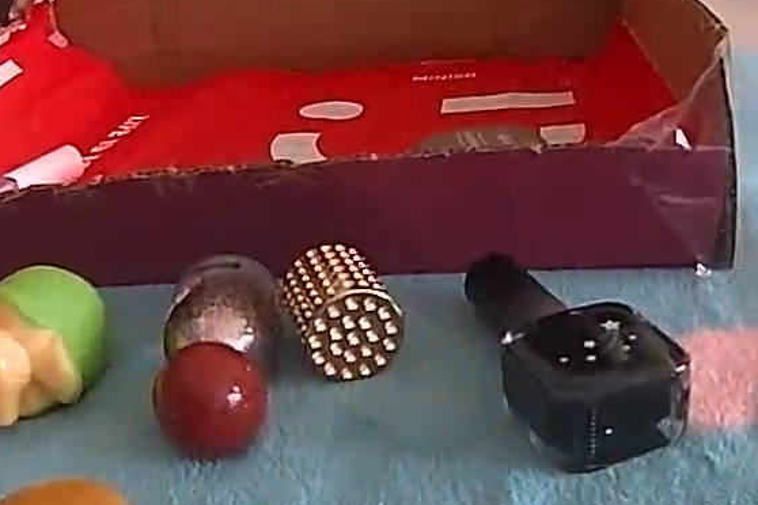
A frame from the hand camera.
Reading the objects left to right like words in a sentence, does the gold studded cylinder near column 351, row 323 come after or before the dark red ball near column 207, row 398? after
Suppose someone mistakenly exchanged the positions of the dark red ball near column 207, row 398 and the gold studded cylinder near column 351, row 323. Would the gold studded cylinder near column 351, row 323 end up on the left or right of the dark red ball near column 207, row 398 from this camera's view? left
